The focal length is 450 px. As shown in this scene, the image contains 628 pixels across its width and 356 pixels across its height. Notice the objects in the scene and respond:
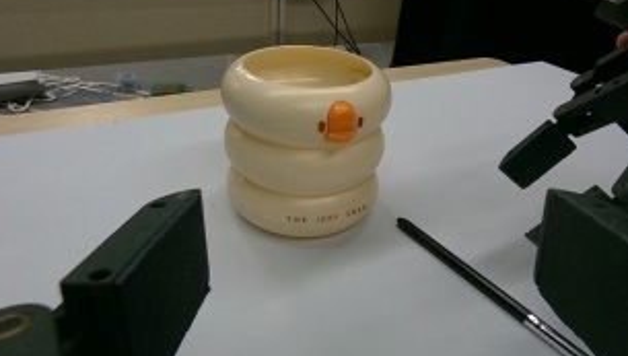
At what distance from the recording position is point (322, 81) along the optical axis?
1.035ft

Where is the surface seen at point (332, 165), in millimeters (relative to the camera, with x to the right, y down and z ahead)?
(11, -7, 259)

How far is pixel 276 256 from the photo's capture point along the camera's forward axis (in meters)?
0.320

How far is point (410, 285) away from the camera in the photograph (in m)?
0.260

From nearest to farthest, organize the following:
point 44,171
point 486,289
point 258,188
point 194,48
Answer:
point 486,289 < point 258,188 < point 44,171 < point 194,48

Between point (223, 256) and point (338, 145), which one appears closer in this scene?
point (338, 145)

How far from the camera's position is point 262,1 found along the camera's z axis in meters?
1.149

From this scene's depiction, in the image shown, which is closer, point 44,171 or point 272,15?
point 44,171

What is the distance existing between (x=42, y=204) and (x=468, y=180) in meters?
0.341

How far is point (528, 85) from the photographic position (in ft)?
1.463

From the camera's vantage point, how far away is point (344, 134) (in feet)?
0.832

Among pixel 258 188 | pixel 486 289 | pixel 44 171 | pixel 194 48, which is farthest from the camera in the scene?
pixel 194 48

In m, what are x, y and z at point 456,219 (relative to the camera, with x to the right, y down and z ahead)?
(0.096, 0.028, 0.297)

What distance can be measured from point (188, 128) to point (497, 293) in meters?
0.368

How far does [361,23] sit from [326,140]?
1158mm

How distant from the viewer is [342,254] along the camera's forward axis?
0.300 meters

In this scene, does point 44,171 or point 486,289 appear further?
point 44,171

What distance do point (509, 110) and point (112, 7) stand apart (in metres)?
0.914

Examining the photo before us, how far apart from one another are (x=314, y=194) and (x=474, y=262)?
104 mm

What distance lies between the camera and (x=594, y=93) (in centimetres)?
24.4

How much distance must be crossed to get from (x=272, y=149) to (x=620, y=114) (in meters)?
0.199

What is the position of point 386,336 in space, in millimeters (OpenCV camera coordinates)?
(38, 84, 235)

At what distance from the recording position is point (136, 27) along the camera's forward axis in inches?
41.10
